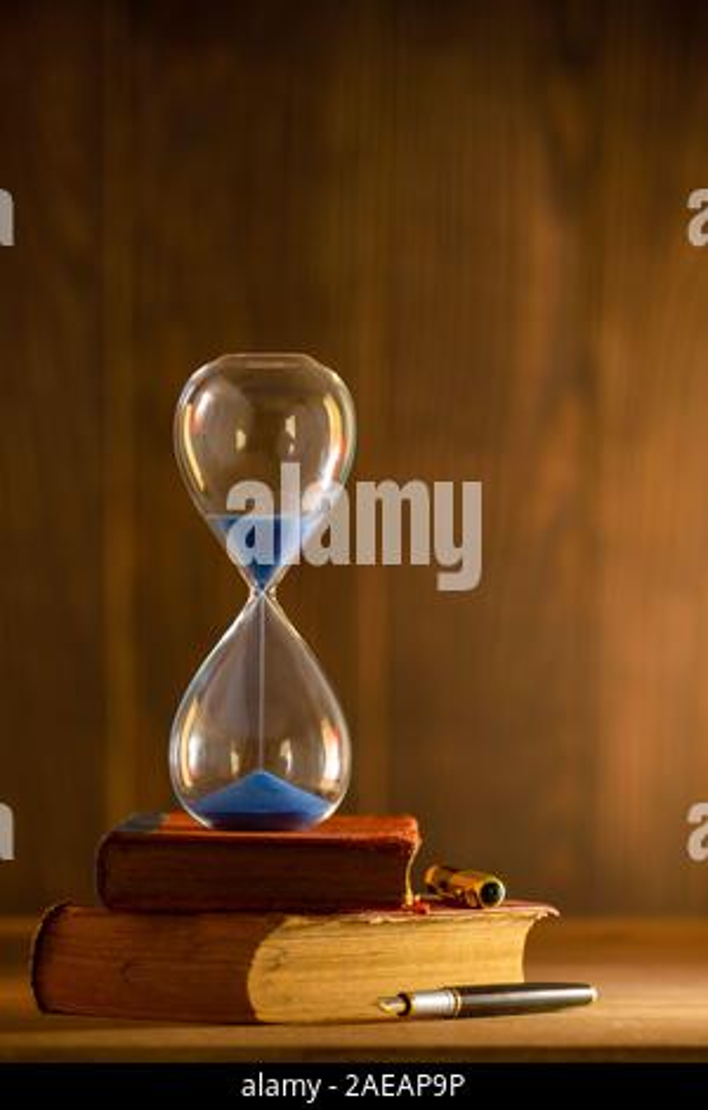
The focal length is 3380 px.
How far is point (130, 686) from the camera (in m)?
2.194
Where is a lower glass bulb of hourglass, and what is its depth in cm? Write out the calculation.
Location: (260, 730)
Endpoints: (258, 827), (260, 593)
Apparent size = sqrt((260 - 258)^2 + (827 - 593)^2) = 234 px
Actual size: about 12.5 cm
Distance from the camera = focal length * actual size / apparent size = 3380 * 12.5 / 234 = 180.6 cm
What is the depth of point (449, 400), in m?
2.203
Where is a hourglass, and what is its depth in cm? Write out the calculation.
Location: (260, 525)
Endpoints: (260, 827), (265, 355)
Apparent size = sqrt((265 - 260)^2 + (827 - 355)^2) = 472 px
Actual size: about 25.2 cm
Distance from the camera = focal length * actual size / apparent size = 3380 * 25.2 / 472 = 180.5 cm
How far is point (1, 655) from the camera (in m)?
2.185
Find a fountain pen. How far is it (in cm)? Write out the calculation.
Location: (487, 1000)
Endpoints: (378, 1007), (595, 993)
Apparent size = sqrt((595 - 378)^2 + (1007 - 993)^2) = 217 px
Actual size: about 11.3 cm
Distance from the camera = focal length * actual size / apparent size = 3380 * 11.3 / 217 = 176.0 cm
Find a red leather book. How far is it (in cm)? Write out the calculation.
Location: (258, 865)
Endpoints: (97, 867), (411, 863)
Apparent size = sqrt((411 - 97)^2 + (867 - 863)^2) = 314 px
Actual size: about 16.3 cm
Distance from the camera = focal length * actual size / apparent size = 3380 * 16.3 / 314 = 175.5 cm
